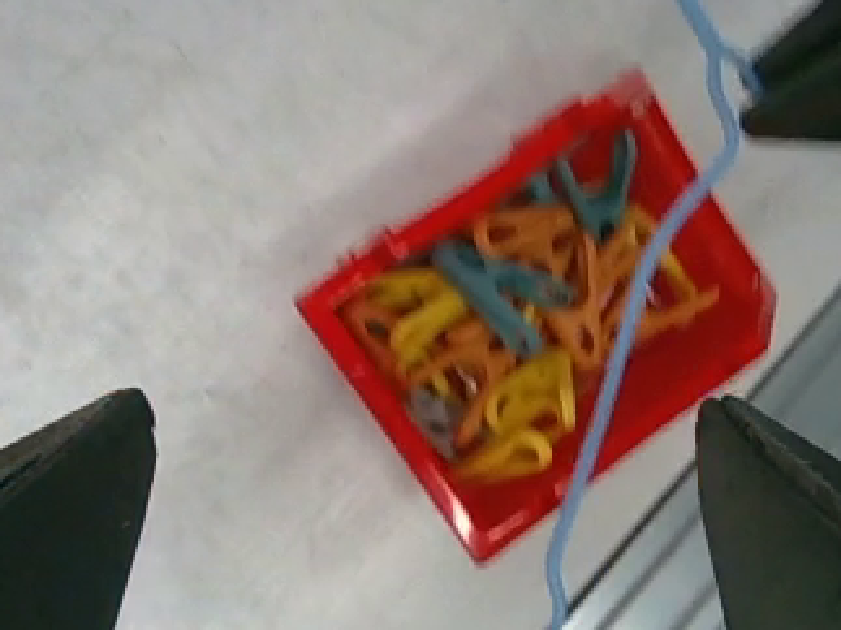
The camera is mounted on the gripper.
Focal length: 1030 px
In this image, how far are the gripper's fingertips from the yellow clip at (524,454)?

around 10.1 in

